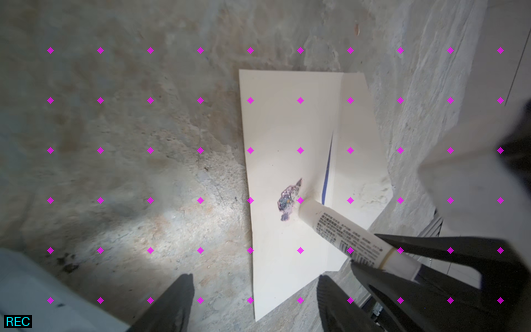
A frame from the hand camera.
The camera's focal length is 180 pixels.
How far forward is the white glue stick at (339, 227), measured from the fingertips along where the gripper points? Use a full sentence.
Projected onto the approach axis, the distance from the fingertips to the white glue stick at (339, 227) comes to 58 mm.

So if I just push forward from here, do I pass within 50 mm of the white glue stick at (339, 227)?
No.

